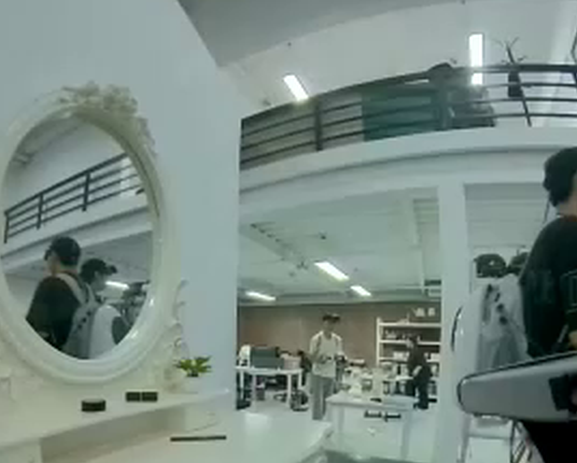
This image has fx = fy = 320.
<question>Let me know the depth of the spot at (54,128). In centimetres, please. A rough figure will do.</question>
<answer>Close to 63 cm.</answer>
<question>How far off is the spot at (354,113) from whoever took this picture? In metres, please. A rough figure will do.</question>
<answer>About 3.57 m from the camera.</answer>
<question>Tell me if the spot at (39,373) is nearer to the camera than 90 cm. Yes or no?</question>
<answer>Yes</answer>
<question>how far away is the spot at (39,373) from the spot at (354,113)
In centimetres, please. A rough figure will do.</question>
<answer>approx 362 cm</answer>
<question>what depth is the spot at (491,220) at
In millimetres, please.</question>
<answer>Its depth is about 3436 mm.</answer>
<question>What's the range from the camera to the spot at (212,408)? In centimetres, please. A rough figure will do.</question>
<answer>74 cm.</answer>
